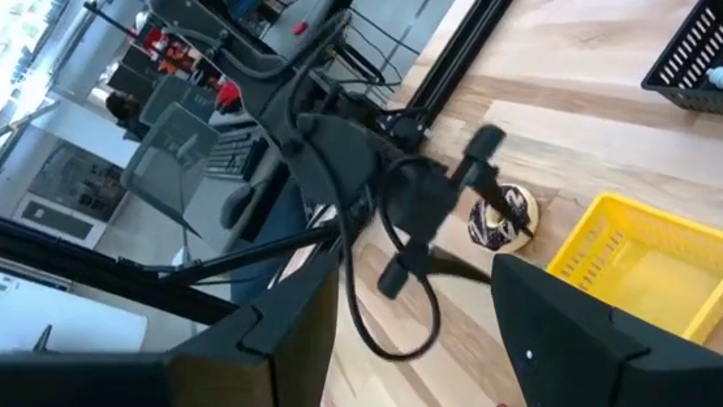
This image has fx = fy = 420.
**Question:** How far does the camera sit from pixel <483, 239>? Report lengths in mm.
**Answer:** Maybe 464 mm.

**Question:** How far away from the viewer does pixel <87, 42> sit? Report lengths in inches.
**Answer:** Its depth is about 151.5 in.

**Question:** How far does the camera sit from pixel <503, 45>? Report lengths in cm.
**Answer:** Roughly 65.2 cm from the viewpoint.

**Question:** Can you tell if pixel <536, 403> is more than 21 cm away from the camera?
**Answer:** No.

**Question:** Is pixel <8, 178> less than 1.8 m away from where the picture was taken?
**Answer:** No.

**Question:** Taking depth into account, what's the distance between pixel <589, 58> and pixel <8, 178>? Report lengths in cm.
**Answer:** Around 480.0 cm, point to point.

